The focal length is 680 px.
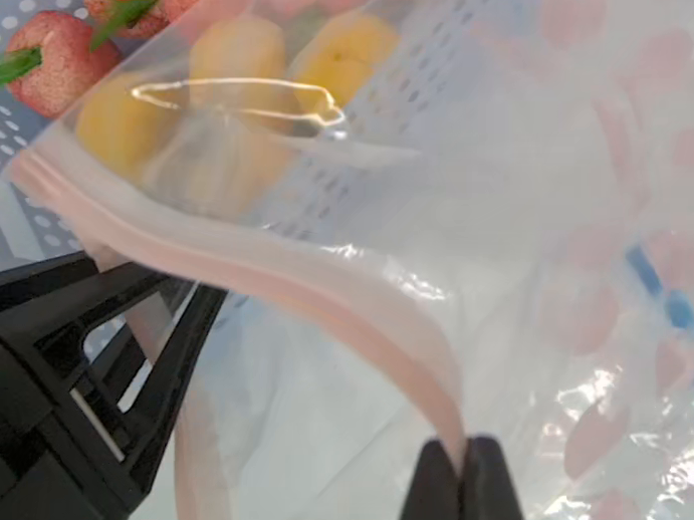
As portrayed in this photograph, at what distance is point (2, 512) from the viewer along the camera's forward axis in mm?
194

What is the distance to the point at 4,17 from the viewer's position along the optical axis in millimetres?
431

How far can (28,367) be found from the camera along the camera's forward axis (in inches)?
7.83

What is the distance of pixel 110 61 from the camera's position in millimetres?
419

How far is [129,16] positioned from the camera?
409mm

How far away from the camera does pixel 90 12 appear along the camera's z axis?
423 mm

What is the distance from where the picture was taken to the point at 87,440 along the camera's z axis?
20.2 cm

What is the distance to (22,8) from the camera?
43.4 centimetres

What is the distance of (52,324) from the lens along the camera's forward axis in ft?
0.677
